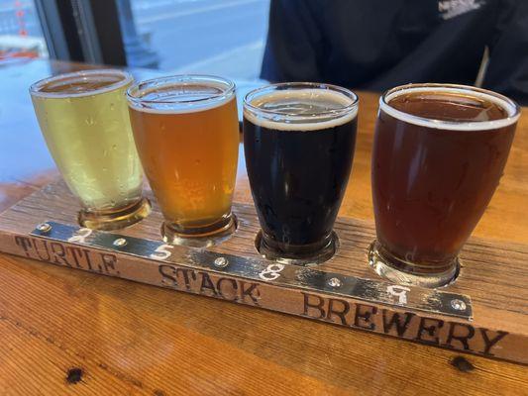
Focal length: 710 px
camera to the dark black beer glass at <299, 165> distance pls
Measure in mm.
371 mm

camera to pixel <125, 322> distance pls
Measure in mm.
387 mm

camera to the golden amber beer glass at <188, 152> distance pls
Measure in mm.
393 mm

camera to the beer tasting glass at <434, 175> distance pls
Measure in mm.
353 mm

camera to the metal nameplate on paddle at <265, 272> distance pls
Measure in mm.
394 mm

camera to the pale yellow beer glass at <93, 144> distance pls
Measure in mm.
427 mm

